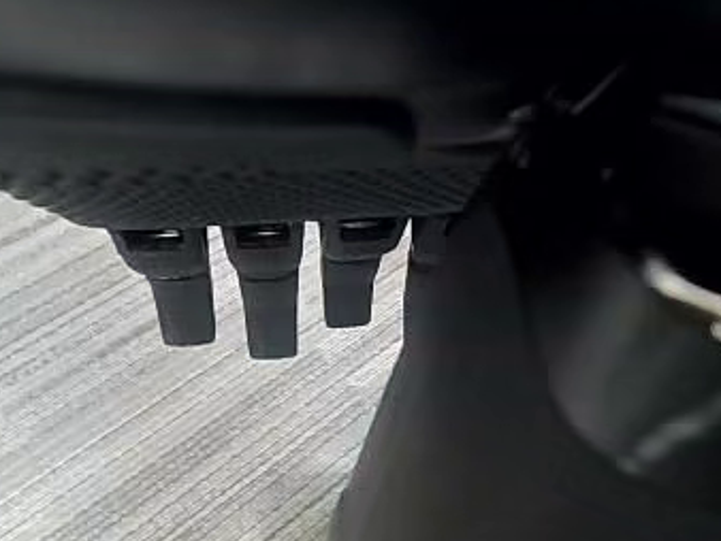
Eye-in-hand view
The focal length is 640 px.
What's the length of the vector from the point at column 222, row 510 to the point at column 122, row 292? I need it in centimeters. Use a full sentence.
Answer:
The Euclidean distance from the point at column 222, row 510 to the point at column 122, row 292 measures 21.2 cm.
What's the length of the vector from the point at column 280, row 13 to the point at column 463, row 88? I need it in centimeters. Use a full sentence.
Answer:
The Euclidean distance from the point at column 280, row 13 to the point at column 463, row 88 measures 1.9 cm.
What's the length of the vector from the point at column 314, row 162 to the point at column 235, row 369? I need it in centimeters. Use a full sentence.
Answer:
The Euclidean distance from the point at column 314, row 162 to the point at column 235, row 369 measures 50.6 cm.
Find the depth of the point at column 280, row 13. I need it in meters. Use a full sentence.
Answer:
The point at column 280, row 13 lies at roughly 0.054 m from the camera.
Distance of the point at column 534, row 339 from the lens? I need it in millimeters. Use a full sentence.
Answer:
The point at column 534, row 339 is at a depth of 63 mm.
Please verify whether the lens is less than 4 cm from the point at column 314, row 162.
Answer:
No.
